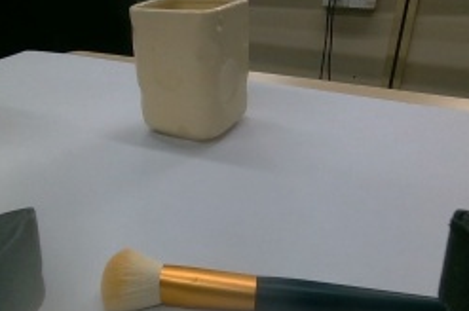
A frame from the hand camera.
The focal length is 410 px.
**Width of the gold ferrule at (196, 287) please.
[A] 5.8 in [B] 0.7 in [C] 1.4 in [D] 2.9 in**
B

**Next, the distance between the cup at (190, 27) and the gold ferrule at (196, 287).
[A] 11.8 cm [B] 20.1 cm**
B

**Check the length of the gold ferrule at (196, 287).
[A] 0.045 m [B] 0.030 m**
A

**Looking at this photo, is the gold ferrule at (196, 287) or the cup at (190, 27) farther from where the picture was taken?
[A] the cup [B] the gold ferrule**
A

